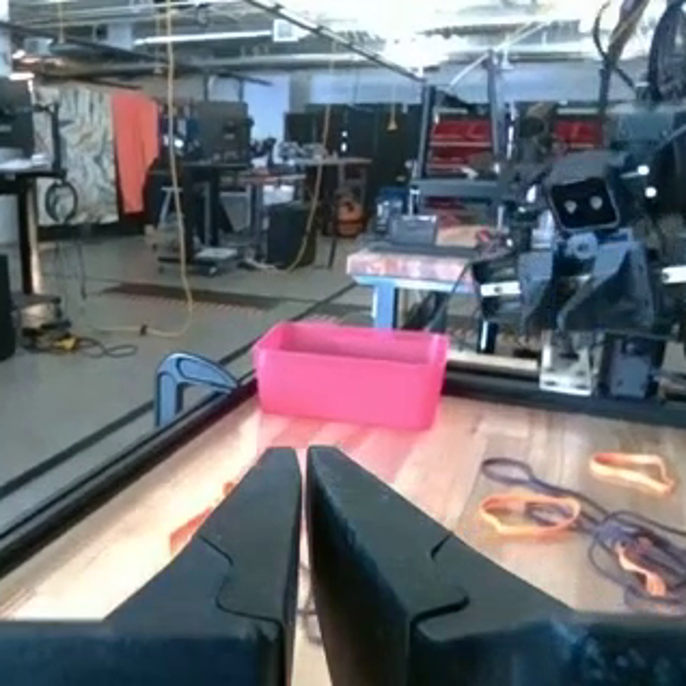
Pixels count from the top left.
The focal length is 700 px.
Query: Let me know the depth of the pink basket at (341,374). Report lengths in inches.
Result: 25.9 in
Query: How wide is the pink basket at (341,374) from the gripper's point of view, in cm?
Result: 17.4 cm
